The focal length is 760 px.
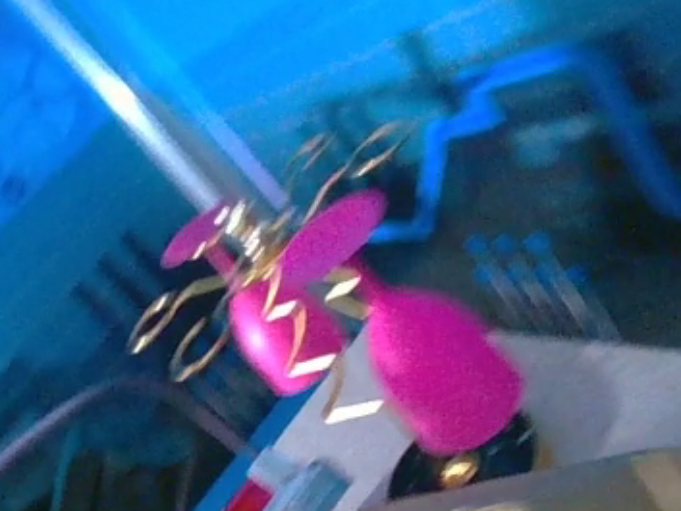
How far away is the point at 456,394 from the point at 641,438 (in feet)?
0.673

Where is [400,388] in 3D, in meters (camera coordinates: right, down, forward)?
(0.038, 0.086, 0.487)

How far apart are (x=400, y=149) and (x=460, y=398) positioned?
0.892ft

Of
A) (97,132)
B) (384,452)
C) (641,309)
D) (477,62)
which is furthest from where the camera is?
(97,132)

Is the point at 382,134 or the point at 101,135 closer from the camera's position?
the point at 382,134

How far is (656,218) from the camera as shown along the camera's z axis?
552 millimetres

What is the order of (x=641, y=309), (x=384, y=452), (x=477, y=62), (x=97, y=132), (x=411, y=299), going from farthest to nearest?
(x=97, y=132) > (x=384, y=452) > (x=641, y=309) > (x=477, y=62) > (x=411, y=299)

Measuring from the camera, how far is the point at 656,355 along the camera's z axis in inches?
25.70

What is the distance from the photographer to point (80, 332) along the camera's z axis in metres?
0.860

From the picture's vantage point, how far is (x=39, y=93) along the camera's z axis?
836 millimetres

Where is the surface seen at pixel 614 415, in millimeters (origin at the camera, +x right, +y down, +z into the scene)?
(224, 132, 630)

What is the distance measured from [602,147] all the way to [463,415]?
207 millimetres

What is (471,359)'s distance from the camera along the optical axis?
1.585ft

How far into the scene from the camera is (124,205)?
891 mm

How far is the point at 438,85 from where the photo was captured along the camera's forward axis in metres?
0.590

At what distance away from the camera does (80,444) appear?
0.386m

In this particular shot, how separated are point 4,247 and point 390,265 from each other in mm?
431

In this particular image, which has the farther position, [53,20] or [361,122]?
[53,20]

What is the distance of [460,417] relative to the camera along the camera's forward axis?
19.16 inches

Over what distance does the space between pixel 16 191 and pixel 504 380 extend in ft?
1.933

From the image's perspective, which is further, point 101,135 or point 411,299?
point 101,135

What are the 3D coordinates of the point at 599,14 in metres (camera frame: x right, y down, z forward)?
(0.148, -0.138, 0.460)

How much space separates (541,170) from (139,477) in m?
0.375
